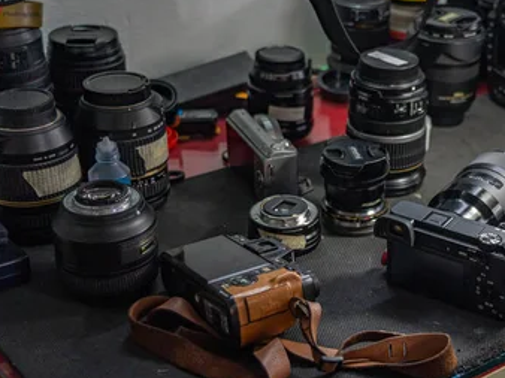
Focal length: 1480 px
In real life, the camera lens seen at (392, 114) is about fourteen centimetres long.
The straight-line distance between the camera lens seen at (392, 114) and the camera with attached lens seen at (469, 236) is twenty centimetres.
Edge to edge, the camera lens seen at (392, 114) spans eight centimetres.
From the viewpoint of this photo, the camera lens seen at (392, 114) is one hundred thirty-seven centimetres away.
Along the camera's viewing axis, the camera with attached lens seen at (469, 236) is one hundred twenty-two centimetres out.
